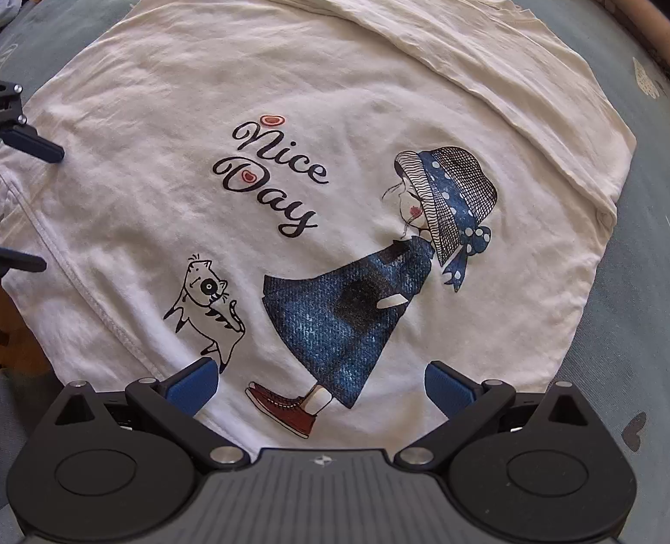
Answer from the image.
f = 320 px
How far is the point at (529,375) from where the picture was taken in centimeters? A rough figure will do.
16 centimetres
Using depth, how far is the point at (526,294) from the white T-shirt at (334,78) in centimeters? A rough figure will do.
18 centimetres
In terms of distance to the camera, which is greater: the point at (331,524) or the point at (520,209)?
the point at (520,209)
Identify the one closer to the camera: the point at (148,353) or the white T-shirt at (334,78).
the point at (148,353)
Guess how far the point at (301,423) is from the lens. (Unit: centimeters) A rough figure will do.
15 centimetres
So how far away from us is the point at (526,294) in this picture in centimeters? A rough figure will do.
17 centimetres
